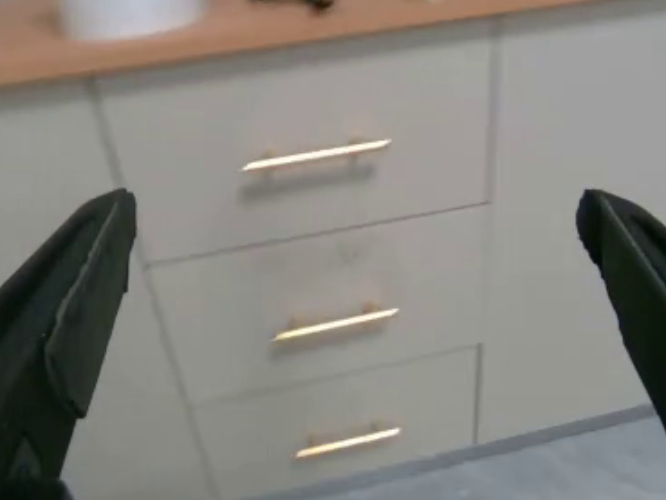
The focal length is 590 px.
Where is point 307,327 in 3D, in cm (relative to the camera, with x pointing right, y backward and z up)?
(-3.3, -73.9, -9.6)

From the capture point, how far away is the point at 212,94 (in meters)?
0.57

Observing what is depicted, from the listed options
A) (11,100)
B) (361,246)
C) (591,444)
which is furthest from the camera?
(591,444)

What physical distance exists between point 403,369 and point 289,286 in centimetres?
22.3

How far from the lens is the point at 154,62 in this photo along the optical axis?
0.54 meters

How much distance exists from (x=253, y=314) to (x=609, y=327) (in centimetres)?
52.9

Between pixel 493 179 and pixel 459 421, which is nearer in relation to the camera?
pixel 493 179

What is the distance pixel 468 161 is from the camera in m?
0.68

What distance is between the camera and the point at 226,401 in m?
0.79

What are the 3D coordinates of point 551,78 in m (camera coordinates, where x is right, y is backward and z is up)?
(0.238, -0.644, 0.188)

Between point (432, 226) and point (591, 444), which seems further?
point (591, 444)

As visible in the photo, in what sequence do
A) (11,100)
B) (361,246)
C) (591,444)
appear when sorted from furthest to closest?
1. (591,444)
2. (361,246)
3. (11,100)

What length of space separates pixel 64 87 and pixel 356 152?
0.29m

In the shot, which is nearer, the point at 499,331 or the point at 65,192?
the point at 65,192

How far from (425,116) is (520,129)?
11.9 centimetres

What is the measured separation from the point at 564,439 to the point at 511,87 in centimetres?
71.2

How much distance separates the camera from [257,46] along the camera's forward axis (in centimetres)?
54.1

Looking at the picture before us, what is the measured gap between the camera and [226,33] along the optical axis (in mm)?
532

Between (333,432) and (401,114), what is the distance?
18.77 inches

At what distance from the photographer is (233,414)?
808mm

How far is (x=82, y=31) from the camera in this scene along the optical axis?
0.55 meters

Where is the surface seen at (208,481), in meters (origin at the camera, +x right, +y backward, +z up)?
(-0.184, -0.878, -0.338)

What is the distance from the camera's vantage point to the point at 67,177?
0.59 m
